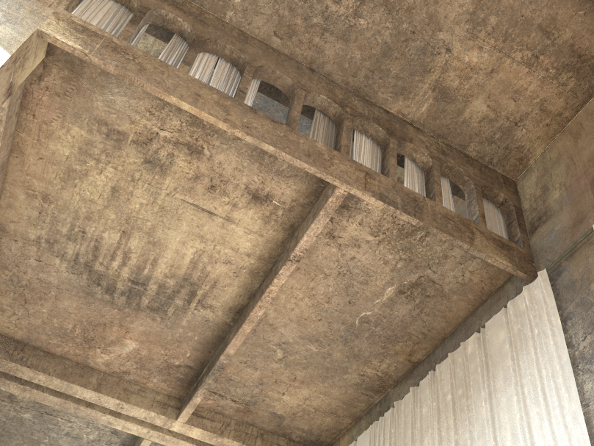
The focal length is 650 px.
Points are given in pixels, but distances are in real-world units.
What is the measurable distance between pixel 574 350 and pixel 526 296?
4.74 ft

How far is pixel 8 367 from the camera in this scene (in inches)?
517

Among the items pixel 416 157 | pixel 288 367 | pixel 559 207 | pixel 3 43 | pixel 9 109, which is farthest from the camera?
pixel 288 367

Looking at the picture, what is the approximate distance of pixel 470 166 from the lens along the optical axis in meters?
11.8

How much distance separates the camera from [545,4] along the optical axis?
1029 cm

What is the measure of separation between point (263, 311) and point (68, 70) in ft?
15.9

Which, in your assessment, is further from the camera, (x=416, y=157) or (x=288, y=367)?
(x=288, y=367)

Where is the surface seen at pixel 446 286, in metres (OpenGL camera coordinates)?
(2.63, -1.12, -11.19)

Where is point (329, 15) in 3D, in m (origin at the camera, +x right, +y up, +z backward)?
(0.53, 3.32, -10.80)

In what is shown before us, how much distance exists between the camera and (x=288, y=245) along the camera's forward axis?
10875 millimetres

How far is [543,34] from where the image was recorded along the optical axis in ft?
34.7

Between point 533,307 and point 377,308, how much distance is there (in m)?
2.97

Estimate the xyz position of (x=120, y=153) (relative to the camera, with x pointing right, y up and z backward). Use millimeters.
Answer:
(-2717, 1042, -10235)

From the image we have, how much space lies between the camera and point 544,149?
465 inches

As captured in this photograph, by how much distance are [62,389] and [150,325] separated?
2.61 metres

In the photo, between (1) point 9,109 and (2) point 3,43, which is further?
(1) point 9,109

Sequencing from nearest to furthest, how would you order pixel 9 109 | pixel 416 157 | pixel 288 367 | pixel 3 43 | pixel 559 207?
pixel 3 43 < pixel 9 109 < pixel 559 207 < pixel 416 157 < pixel 288 367

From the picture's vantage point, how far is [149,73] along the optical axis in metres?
8.98

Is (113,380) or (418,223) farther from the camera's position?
(113,380)

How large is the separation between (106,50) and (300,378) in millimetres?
7426

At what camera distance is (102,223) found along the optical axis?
11.2 m

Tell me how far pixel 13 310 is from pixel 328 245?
6547 millimetres

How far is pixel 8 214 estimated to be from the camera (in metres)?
11.3
